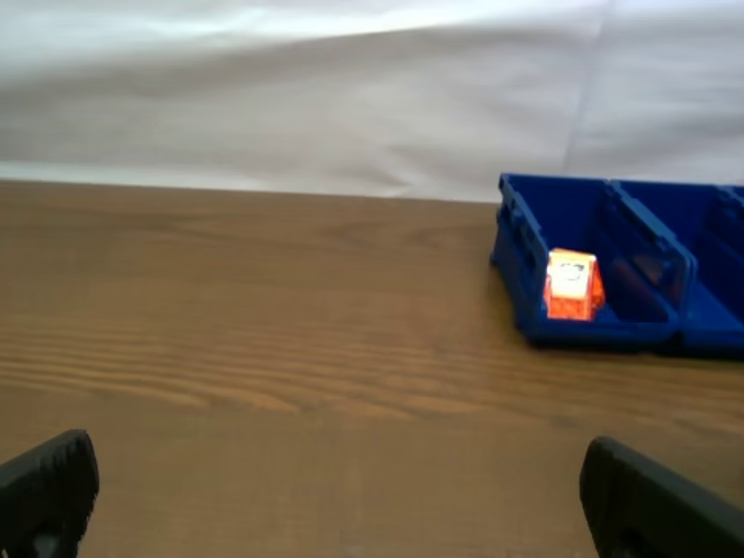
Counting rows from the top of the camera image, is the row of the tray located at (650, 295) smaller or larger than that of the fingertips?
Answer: Smaller
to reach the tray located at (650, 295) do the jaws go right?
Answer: Yep
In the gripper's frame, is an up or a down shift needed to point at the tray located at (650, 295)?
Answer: Down
